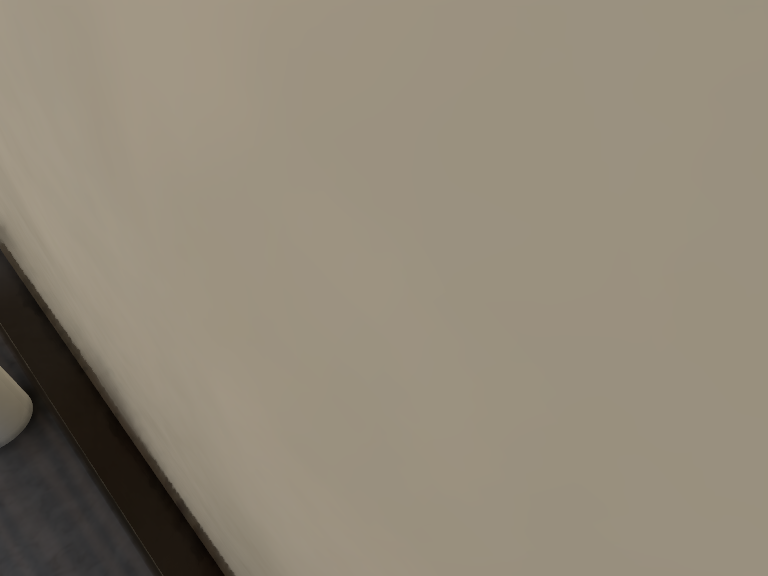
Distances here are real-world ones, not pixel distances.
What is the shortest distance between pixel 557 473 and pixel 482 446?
1.9 centimetres

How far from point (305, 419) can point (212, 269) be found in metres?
0.083

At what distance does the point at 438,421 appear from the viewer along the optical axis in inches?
4.14

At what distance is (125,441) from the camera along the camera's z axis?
5.268 ft

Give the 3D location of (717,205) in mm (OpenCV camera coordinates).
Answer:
(44, -11, 47)

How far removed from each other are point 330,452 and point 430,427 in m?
0.080

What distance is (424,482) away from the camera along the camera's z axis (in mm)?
125

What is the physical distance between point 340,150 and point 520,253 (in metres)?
0.048

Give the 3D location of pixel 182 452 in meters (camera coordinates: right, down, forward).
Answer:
(-0.314, 0.257, 0.556)

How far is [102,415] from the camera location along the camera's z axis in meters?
1.632

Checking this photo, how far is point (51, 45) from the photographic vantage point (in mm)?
174

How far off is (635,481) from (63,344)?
7.681 feet

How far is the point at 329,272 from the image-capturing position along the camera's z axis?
108 mm

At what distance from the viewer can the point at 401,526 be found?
154 millimetres

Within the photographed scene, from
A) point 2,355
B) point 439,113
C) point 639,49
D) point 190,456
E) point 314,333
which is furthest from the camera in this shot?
point 2,355

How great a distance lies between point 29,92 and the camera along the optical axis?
23.5 cm

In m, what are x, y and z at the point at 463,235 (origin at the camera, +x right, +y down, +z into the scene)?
(0.016, -0.011, 0.073)

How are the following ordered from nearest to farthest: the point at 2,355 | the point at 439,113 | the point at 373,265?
the point at 439,113 → the point at 373,265 → the point at 2,355

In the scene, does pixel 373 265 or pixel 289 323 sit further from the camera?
pixel 289 323

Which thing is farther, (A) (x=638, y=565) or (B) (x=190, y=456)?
(B) (x=190, y=456)

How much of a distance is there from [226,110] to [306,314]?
69 millimetres

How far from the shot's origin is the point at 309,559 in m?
0.300

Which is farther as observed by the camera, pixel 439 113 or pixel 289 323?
pixel 289 323
